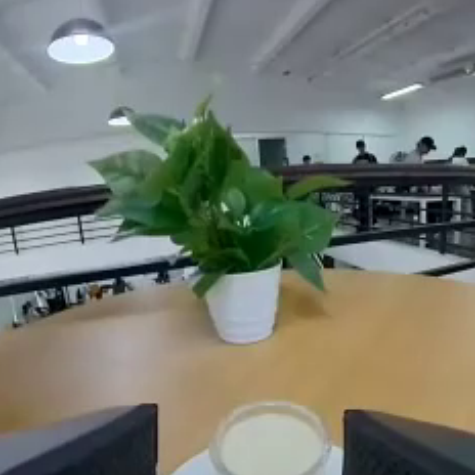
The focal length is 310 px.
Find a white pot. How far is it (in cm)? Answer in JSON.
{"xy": [242, 301], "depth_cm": 35.4}
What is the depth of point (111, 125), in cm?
478.7
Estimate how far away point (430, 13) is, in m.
3.02
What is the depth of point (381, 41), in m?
3.93
